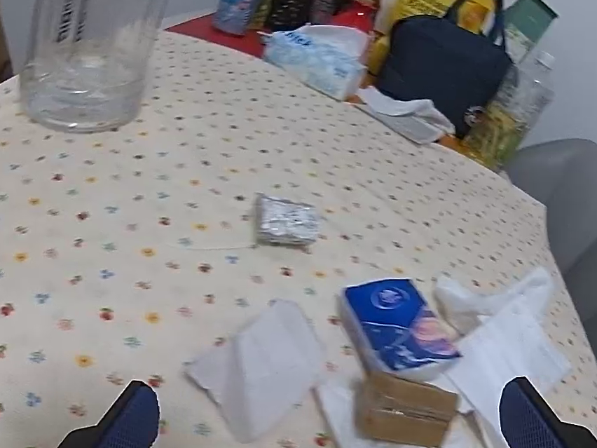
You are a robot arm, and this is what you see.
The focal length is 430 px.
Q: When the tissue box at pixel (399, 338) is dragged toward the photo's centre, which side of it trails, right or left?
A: right
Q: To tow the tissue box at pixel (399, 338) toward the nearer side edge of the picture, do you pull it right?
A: yes
